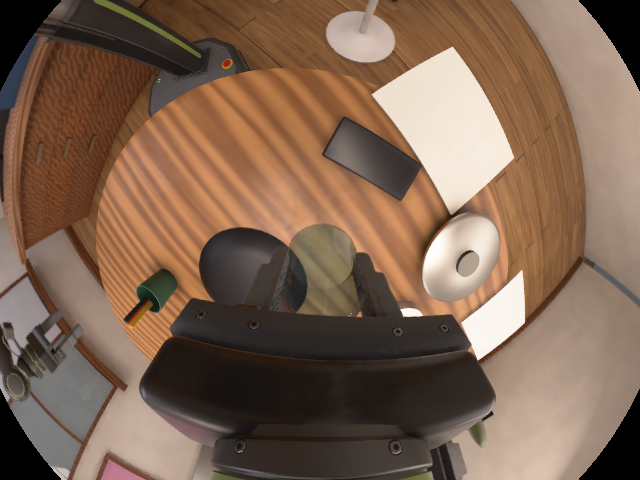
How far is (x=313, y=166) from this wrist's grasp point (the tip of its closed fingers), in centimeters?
19.1

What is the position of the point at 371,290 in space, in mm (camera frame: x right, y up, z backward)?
(29, -28, -114)

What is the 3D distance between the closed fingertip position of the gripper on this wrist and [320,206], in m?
0.18

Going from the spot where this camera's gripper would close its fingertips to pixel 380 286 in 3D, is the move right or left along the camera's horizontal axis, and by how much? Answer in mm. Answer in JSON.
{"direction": "right", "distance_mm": 33}

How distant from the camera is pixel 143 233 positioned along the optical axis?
13.83 inches

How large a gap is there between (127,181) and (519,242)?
2150mm

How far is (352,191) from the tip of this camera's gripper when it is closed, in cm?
18.8

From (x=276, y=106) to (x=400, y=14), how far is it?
1.22 m

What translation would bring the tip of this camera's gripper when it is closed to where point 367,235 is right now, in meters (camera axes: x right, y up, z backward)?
(0.078, 0.024, -0.185)

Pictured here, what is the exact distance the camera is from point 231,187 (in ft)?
1.04

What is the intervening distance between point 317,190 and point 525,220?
174.6cm

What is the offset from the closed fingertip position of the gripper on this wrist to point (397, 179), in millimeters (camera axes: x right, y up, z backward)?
(118, 109, -140)

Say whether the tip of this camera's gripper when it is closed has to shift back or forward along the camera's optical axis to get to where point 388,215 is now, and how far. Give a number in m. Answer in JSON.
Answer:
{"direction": "forward", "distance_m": 0.171}

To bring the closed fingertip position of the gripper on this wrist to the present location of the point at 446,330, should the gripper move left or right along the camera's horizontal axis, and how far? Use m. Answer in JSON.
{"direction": "right", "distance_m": 0.047}

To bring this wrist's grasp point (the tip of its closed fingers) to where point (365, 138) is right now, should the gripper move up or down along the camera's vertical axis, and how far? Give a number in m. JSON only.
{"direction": "up", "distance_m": 0.164}

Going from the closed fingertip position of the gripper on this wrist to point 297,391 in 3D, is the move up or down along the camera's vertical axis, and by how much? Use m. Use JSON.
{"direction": "down", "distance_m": 0.023}

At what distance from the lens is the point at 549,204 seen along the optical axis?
101.0 cm

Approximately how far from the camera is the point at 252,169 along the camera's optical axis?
12.12 inches

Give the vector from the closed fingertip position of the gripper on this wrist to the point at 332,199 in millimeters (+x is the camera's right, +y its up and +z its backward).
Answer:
(18, 79, -163)

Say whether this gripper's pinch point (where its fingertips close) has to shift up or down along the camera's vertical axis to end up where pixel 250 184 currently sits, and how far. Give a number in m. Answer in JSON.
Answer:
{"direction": "up", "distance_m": 0.104}
